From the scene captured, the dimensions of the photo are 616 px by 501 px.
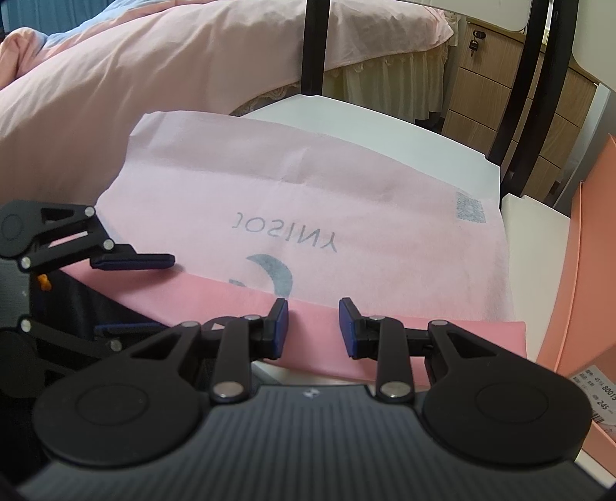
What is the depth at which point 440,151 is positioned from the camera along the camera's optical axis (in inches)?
12.99

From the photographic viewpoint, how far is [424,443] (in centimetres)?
3.8

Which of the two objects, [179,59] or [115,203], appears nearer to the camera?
[115,203]

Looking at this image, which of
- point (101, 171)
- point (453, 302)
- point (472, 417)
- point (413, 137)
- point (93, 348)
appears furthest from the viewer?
point (413, 137)

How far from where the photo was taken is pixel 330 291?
0.19m

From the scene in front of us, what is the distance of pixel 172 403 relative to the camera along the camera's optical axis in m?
0.05

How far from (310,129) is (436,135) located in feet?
0.59

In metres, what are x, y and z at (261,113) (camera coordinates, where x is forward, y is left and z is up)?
(0.382, 0.075, 0.182)

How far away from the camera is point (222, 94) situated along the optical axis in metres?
0.36

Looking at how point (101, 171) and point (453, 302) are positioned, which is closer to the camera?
point (453, 302)

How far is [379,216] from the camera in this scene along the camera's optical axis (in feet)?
0.79

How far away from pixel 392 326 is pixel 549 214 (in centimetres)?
32.3

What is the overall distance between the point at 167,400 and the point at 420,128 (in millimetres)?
422

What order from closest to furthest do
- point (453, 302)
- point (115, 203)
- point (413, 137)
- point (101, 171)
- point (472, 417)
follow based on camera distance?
point (472, 417) → point (453, 302) → point (115, 203) → point (101, 171) → point (413, 137)

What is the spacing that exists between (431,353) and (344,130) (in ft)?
1.05

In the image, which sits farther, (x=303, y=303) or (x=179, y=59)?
(x=179, y=59)

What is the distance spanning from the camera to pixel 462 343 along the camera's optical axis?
3.05 inches

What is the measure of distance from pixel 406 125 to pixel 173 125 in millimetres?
309

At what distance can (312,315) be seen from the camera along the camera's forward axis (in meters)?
0.15

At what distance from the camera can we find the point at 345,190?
0.26 meters

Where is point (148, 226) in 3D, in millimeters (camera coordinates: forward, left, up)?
(223, 145, 11)

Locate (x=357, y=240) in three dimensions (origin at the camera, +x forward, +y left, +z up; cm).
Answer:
(22.1, -3.4, -0.1)

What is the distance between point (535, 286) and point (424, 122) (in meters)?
0.87
